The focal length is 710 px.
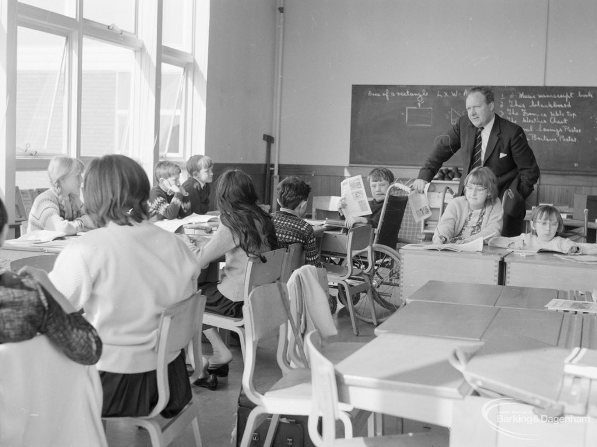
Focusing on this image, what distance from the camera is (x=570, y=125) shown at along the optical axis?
27.8 feet

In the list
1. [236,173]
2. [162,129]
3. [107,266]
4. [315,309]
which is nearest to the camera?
[107,266]

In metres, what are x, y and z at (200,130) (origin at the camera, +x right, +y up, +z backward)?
(-1.08, 1.03, -7.88)

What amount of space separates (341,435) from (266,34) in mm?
7317

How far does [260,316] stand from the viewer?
228cm

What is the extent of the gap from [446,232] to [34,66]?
342 centimetres

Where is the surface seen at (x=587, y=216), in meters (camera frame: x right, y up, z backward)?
(2.60, 0.06, -6.39)

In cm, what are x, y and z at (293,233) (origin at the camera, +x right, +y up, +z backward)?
(-3, -6, -420)

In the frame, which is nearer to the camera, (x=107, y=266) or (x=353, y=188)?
(x=107, y=266)

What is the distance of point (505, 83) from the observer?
8812 mm

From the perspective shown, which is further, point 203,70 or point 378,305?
point 203,70

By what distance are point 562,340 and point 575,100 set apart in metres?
7.22

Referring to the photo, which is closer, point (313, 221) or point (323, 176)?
point (313, 221)

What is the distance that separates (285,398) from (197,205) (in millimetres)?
4128

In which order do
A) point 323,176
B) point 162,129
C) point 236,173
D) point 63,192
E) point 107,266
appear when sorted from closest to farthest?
point 107,266
point 236,173
point 63,192
point 162,129
point 323,176

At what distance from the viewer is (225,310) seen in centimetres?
349

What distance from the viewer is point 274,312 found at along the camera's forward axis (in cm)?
240

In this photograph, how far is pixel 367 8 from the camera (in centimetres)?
934

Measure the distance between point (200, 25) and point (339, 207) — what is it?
3287 millimetres

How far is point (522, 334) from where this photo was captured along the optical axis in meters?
2.09

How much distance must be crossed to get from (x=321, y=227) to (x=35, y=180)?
2.29 metres

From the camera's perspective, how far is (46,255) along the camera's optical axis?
9.02 ft

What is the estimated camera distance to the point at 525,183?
185 inches
